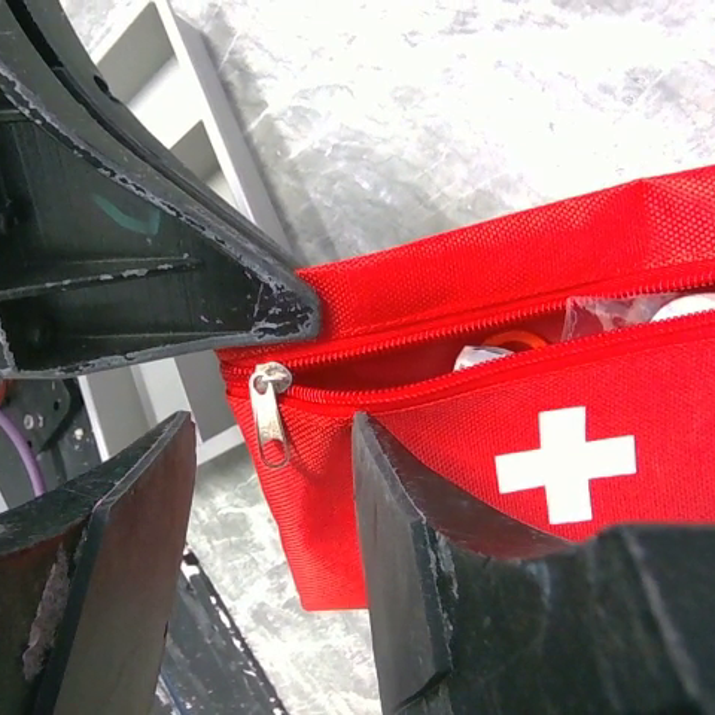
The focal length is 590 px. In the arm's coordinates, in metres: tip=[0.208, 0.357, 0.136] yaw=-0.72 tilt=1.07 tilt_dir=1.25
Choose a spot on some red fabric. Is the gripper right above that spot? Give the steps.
Red fabric: at (663, 386)
Going straight down, the gripper lands at: (310, 424)
Error right in the picture ≈ 0.083 m
Error up in the picture ≈ 0.010 m
Picture right, in the arm's axes = (cos(yaw), sin(yaw)) = (cos(-0.72), sin(-0.72)) = (0.752, -0.659)
Picture up, in the arm's axes = (-sin(yaw), cos(yaw)) = (0.659, 0.752)
Move = error right * picture right + error up * picture up = 0.083 * (0.752, -0.659) + 0.010 * (0.659, 0.752) = (0.069, -0.047) m
Target = tip + move = (0.208, 0.357) + (0.069, -0.047) = (0.277, 0.310) m
Distance to move = sqrt(0.069^2 + (-0.047)^2) = 0.083 m
Lined up (within 0.02 m)? 0.083 >= 0.02, so no
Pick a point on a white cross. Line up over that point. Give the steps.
White cross: at (568, 461)
Going straight down, the gripper lands at: (310, 424)
Error right in the picture ≈ 0.061 m
Error up in the picture ≈ -0.009 m
Picture right, in the arm's axes = (cos(yaw), sin(yaw)) = (cos(-0.72), sin(-0.72)) = (0.752, -0.659)
Picture up, in the arm's axes = (-sin(yaw), cos(yaw)) = (0.659, 0.752)
Move = error right * picture right + error up * picture up = 0.061 * (0.752, -0.659) + (-0.009) * (0.659, 0.752) = (0.040, -0.047) m
Target = tip + move = (0.208, 0.357) + (0.040, -0.047) = (0.248, 0.310) m
Distance to move = sqrt(0.040^2 + (-0.047)^2) = 0.062 m
Already lined up (within 0.02 m)? 0.062 >= 0.02, so no
